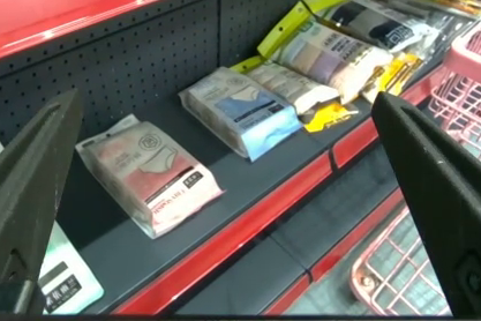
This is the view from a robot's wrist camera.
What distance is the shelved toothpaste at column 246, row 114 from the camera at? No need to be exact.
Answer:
Roughly 60 cm
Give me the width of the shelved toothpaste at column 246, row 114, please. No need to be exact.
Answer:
Roughly 12 cm
